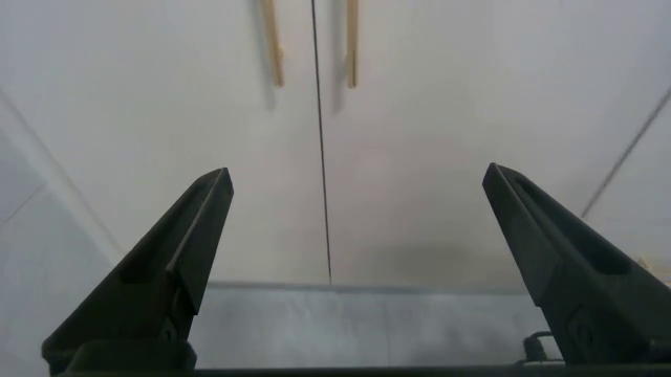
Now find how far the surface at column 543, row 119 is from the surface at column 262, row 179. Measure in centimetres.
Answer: The surface at column 262, row 179 and the surface at column 543, row 119 sit about 38.1 centimetres from each other.
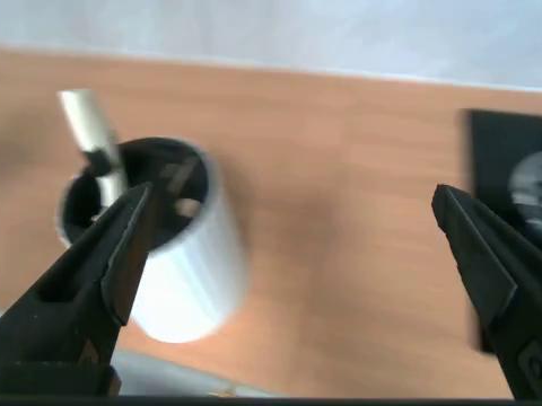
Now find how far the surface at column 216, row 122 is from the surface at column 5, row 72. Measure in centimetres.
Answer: The surface at column 5, row 72 and the surface at column 216, row 122 sit about 60.2 centimetres from each other.
